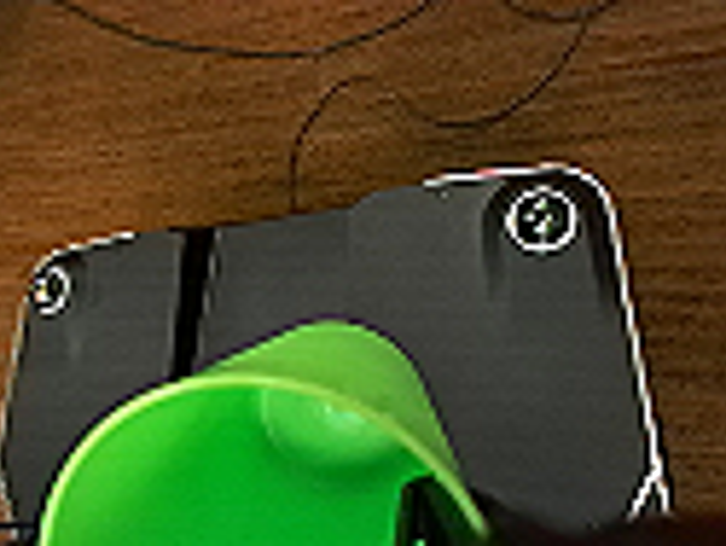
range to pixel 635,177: 67 cm.
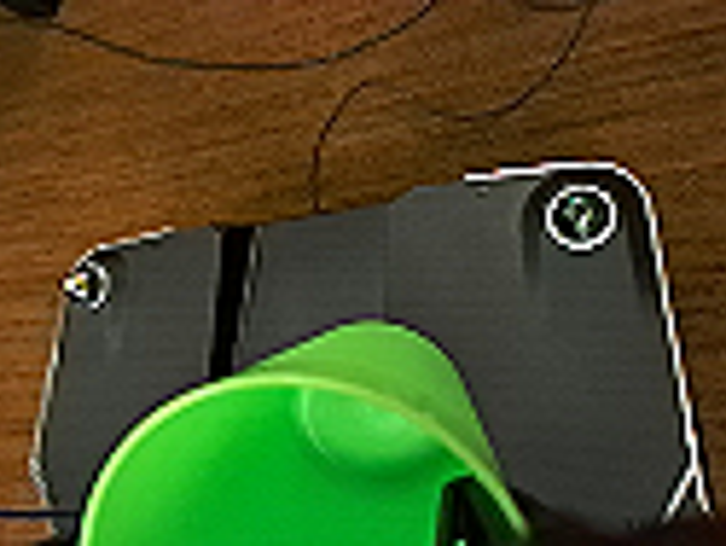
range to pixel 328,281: 57 cm.
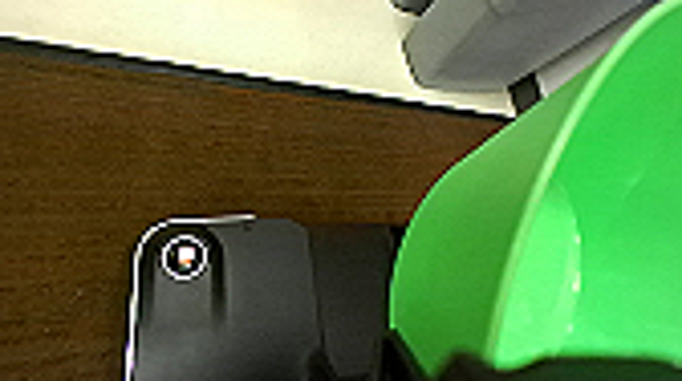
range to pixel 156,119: 77 cm.
